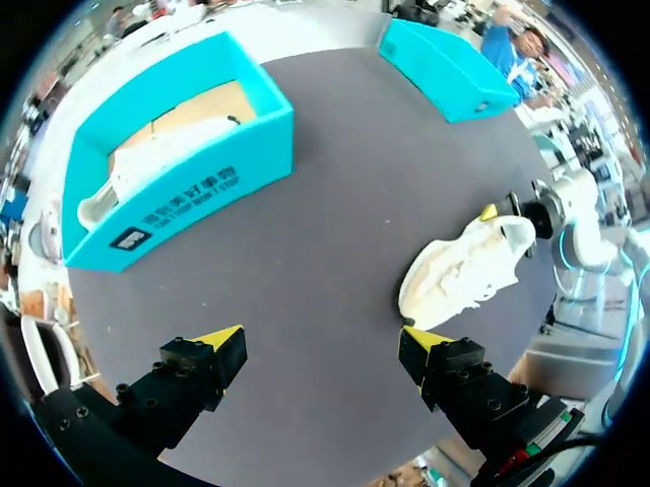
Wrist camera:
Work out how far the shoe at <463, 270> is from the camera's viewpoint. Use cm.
24.4 cm

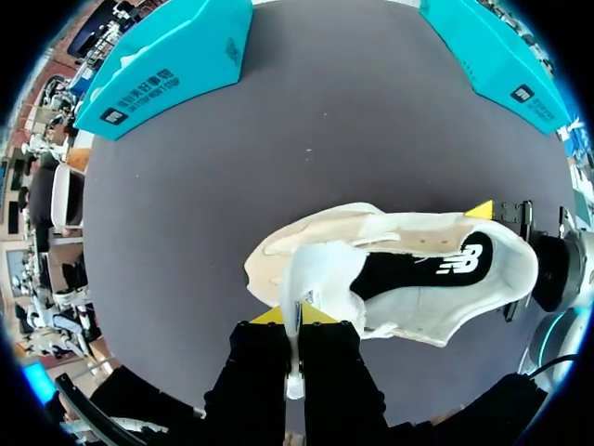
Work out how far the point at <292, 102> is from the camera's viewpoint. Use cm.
22.0 cm

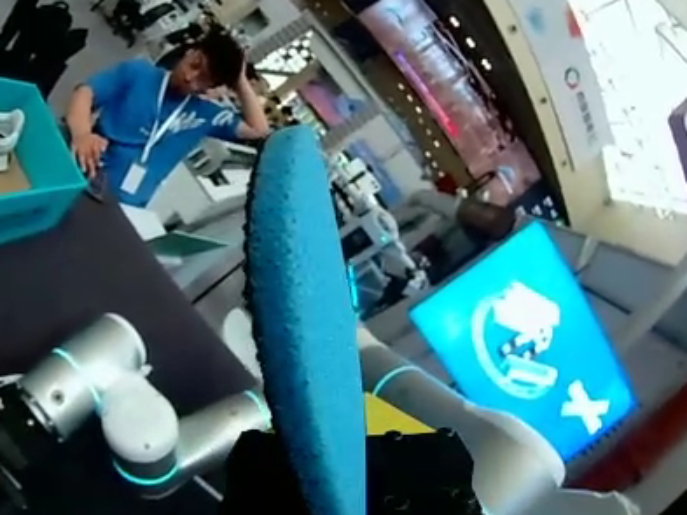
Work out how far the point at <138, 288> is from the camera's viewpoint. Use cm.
78.9 cm

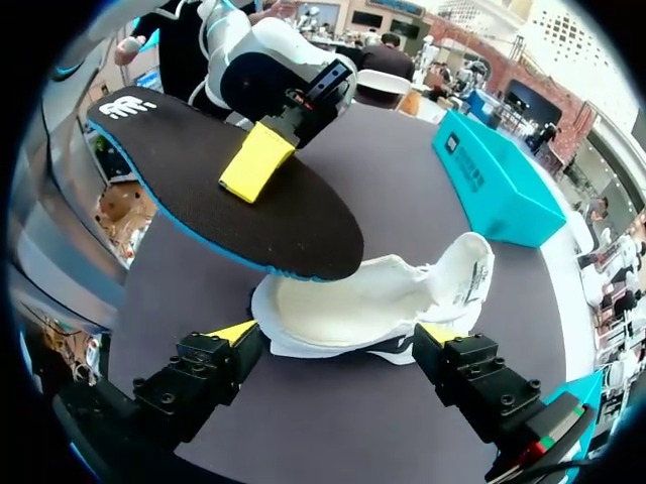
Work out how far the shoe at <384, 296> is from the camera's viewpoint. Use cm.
19.7 cm

